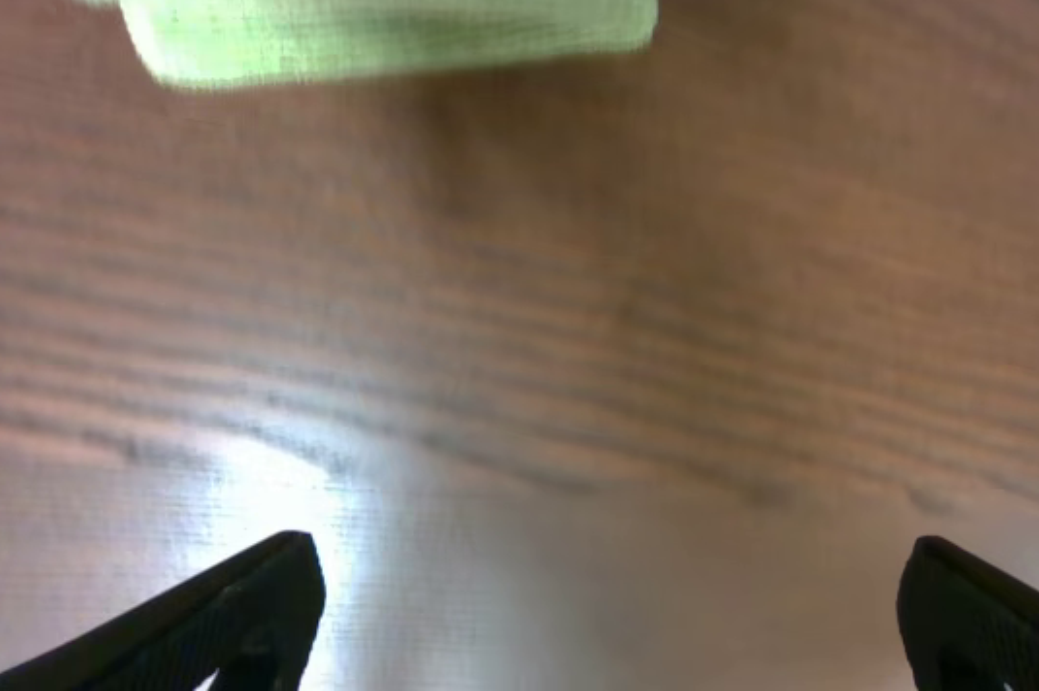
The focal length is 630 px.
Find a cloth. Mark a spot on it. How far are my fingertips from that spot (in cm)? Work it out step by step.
Where the fingertips would meet: pixel (598, 566), depth ~ 9.5 cm
Cloth: pixel (218, 39), depth ~ 17.8 cm
Ahead = object depth - fingertip depth = 17.8 - 9.5 = 8.3 cm
Right of the fingertips ~ -10.9 cm
Down from the fingertips ~ -12.0 cm
Total distance = sqrt(ahead**2 + right**2 + down**2) = sqrt(8.3**2 + (-10.9)**2 + (-12.0)**2) = 18.2 cm
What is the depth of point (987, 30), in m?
0.246
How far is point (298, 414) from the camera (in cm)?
20.6
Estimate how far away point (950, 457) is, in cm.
28.6
